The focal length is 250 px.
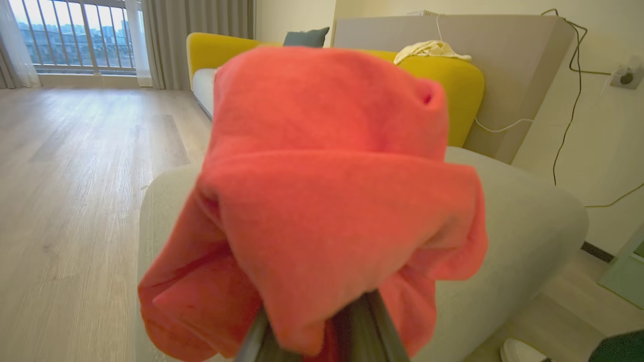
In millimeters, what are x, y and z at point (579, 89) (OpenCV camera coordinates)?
(1120, -397, 1035)

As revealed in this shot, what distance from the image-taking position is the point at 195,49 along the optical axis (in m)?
2.485

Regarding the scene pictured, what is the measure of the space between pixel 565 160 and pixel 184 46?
3.791m

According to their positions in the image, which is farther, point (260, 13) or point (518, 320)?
point (260, 13)

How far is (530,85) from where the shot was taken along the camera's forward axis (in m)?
1.010

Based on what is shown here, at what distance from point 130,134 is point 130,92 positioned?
1529 millimetres

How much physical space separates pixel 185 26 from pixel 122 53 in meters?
0.804

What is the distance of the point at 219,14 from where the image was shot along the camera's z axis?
10.356 ft

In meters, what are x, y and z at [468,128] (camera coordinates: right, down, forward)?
(0.688, -0.242, 1.165)

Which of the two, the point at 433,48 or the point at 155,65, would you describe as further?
the point at 155,65

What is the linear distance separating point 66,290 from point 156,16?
10.950 ft

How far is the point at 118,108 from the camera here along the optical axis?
213.2 centimetres

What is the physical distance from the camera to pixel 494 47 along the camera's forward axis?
107.4 centimetres

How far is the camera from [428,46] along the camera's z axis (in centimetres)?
117.6

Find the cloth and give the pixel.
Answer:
(327,191)

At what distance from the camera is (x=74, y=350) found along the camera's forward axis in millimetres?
504

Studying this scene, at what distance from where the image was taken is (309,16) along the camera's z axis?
2332 millimetres

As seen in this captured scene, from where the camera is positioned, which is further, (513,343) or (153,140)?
(153,140)
